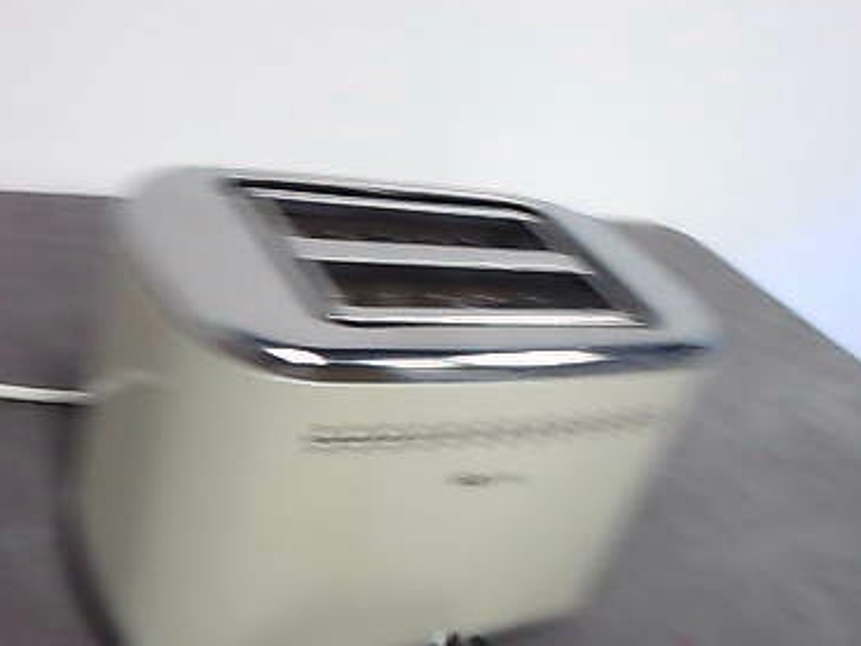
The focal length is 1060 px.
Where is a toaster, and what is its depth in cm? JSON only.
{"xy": [387, 410], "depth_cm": 37.5}
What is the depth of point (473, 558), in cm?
45.7
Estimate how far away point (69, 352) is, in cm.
62.3
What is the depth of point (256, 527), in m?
0.39
